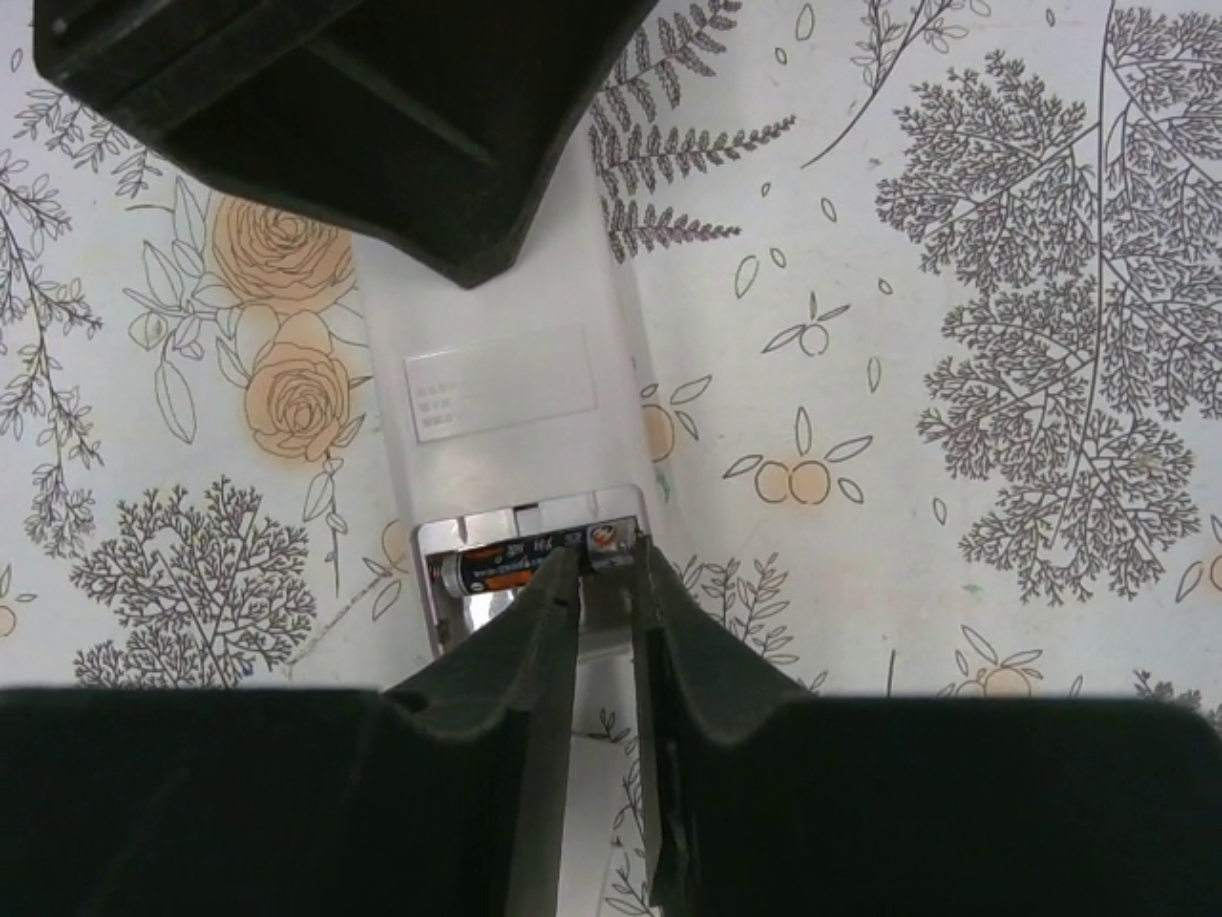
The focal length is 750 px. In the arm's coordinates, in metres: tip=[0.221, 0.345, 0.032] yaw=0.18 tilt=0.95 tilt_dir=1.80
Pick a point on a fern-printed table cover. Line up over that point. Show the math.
Fern-printed table cover: at (913, 230)
Spot straight below the gripper: (605, 562)
Offset right in the picture ~ 0.067 m
Offset up in the picture ~ 0.073 m
Picture right, in the arm's axes = (cos(yaw), sin(yaw)) = (cos(0.18), sin(0.18)) = (0.984, 0.179)
Picture up, in the arm's axes = (-sin(yaw), cos(yaw)) = (-0.179, 0.984)
Move = offset right * picture right + offset up * picture up = 0.067 * (0.984, 0.179) + 0.073 * (-0.179, 0.984) = (0.053, 0.084) m
Goal = tip + move = (0.221, 0.345) + (0.053, 0.084) = (0.274, 0.429) m
Length of the move = sqrt(0.053**2 + 0.084**2) = 0.099 m
Already lined up (within 0.02 m)? 0.099 >= 0.02, so no
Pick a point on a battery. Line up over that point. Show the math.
Battery: at (503, 564)
Spot straight below the gripper: (605, 562)
Offset right in the picture ~ -0.021 m
Offset up in the picture ~ 0.000 m
Picture right, in the arm's axes = (cos(yaw), sin(yaw)) = (cos(0.18), sin(0.18)) = (0.984, 0.179)
Picture up, in the arm's axes = (-sin(yaw), cos(yaw)) = (-0.179, 0.984)
Move = offset right * picture right + offset up * picture up = -0.021 * (0.984, 0.179) + 0.000 * (-0.179, 0.984) = (-0.021, -0.004) m
Goal = tip + move = (0.221, 0.345) + (-0.021, -0.004) = (0.200, 0.341) m
Length of the move = sqrt((-0.021)**2 + (-0.004)**2) = 0.021 m
Already lined up (within 0.02 m)? 0.021 >= 0.02, so no
